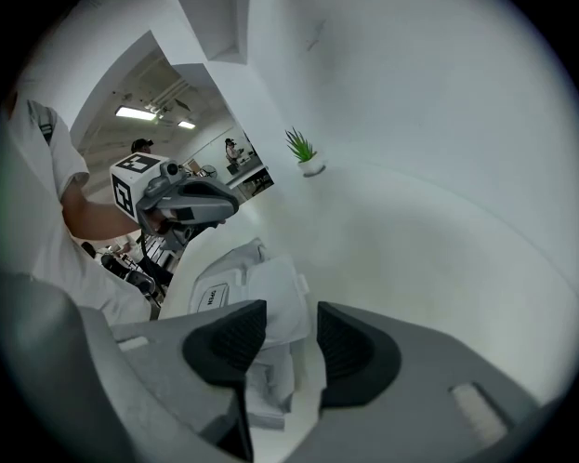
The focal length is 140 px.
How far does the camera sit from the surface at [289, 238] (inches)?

8.9 inches

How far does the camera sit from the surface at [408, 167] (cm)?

18.5 centimeters

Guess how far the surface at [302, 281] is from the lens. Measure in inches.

6.2 inches

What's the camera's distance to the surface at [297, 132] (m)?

0.559 meters

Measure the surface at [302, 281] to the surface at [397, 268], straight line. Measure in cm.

10.2 centimeters

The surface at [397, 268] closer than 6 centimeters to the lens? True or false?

false

